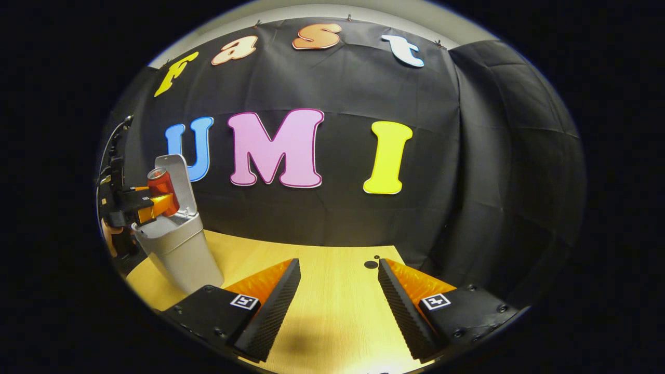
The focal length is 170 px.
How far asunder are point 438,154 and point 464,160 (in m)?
0.154

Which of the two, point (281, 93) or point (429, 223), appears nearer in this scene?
point (281, 93)

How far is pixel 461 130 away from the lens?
0.540 meters

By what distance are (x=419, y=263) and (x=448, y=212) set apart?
1.257ft

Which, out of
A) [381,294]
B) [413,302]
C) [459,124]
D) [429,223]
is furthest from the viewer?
[429,223]

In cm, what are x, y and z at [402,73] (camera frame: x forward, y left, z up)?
(45.5, -27.2, 54.0)

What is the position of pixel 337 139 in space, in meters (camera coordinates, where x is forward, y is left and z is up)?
(0.530, -0.007, 0.200)

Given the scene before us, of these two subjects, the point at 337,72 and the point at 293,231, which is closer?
the point at 337,72

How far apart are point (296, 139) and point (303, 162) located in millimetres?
92

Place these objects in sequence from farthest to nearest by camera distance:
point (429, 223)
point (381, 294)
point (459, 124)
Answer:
point (429, 223), point (459, 124), point (381, 294)

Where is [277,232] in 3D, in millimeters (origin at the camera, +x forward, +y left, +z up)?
(674, 254, -201)

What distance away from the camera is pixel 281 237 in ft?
2.254

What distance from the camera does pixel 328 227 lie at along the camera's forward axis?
2.210 ft

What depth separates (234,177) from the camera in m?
0.547

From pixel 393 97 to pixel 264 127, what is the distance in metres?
0.477

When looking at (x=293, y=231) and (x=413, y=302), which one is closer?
(x=413, y=302)

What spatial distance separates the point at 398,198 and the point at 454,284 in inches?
23.42

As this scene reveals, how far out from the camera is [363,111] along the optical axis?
1.638 ft

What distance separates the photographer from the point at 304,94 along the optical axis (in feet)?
1.512

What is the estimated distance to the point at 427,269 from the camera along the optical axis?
0.726 metres

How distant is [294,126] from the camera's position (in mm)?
497

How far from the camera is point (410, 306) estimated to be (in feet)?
0.211

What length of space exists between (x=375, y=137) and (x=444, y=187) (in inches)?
16.38
